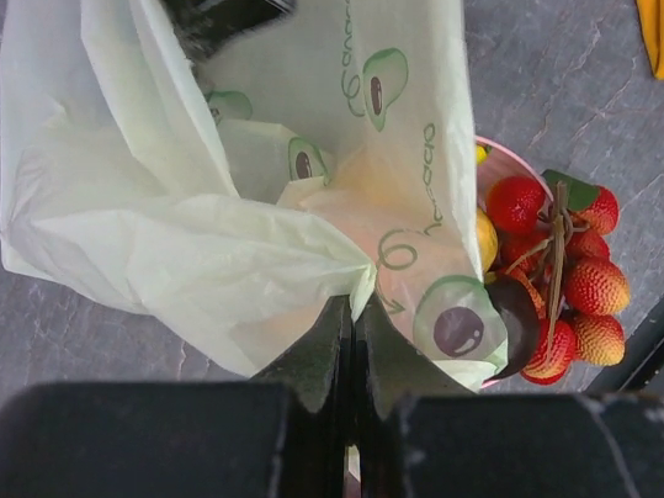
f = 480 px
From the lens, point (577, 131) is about 37cm away.
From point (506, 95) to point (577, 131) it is 6cm.
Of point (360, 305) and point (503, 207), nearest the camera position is point (360, 305).
